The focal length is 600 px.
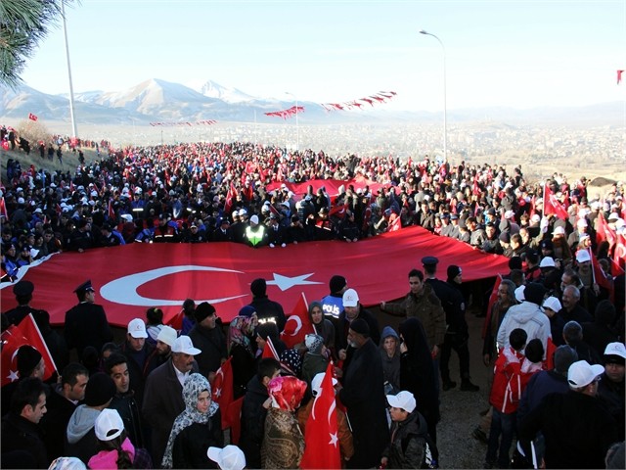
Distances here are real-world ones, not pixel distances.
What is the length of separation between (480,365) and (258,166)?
2503 centimetres

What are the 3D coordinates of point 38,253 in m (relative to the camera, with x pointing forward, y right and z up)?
(10.20, -4.63, -0.31)

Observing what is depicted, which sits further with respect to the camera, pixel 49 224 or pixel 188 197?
pixel 188 197

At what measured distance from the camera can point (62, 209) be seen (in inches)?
650

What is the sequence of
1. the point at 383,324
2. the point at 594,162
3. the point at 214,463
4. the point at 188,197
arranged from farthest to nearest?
1. the point at 594,162
2. the point at 188,197
3. the point at 383,324
4. the point at 214,463

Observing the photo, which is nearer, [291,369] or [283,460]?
[283,460]

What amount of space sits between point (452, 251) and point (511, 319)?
4.35m

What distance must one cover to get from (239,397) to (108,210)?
1202 centimetres

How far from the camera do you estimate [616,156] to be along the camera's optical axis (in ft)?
219

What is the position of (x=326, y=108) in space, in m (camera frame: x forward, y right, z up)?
(55.16, 1.20, 11.56)

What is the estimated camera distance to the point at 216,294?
8.63 meters

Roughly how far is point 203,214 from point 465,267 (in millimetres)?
7251

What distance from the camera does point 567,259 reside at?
898 centimetres

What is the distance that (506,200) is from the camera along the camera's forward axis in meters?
14.7

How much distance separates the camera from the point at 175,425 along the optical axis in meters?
4.02

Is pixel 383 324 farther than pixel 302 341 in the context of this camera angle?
Yes

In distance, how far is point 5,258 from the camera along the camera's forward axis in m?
9.68

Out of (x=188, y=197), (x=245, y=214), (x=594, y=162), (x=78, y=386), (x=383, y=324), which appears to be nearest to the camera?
(x=78, y=386)

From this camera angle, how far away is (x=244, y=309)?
612 centimetres

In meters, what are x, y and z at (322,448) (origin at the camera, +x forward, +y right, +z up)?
(4.10, 0.06, -1.45)

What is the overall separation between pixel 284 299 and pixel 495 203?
25.1 feet

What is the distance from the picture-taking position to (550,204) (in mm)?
12250

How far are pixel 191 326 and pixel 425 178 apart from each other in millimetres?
15100
